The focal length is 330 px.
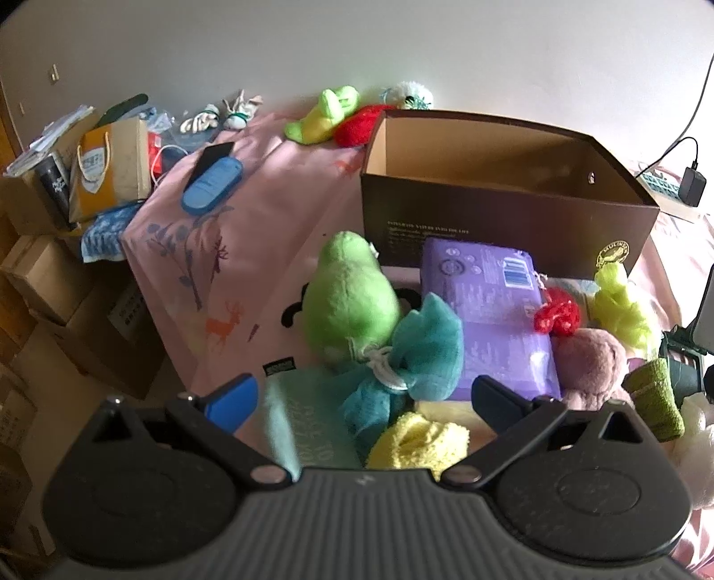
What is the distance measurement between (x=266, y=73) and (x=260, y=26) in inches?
5.37

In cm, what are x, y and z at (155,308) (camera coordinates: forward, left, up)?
(54.8, 41.1, -2.2)

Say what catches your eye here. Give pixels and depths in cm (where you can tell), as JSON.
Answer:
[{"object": "teal mesh sponge", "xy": [420, 353]}, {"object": "green plush", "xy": [353, 295], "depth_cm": 23.4}, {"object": "paper bag", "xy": [112, 170], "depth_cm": 51.3}, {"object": "blue case", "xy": [212, 183], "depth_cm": 49.8}, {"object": "green sock", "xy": [656, 397]}, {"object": "pink plush", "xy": [589, 366], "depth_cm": 19.0}]

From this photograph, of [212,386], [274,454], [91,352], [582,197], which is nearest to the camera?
[274,454]

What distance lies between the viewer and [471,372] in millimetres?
198

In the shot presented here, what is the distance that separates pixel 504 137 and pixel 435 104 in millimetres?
320

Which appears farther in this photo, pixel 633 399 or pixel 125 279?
pixel 125 279

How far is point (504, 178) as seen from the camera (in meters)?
0.46

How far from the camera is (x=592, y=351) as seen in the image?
0.19 meters

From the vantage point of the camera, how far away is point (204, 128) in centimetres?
70.9

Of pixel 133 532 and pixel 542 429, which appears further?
pixel 542 429

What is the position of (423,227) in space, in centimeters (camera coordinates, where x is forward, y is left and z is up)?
(30.3, -5.1, 6.5)

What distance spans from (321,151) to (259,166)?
12.4cm

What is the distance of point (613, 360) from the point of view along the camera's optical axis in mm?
185

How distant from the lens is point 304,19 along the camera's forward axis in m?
0.55

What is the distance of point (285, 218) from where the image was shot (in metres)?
0.46

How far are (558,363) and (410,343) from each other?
12.1 cm

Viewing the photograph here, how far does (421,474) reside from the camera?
0.198ft
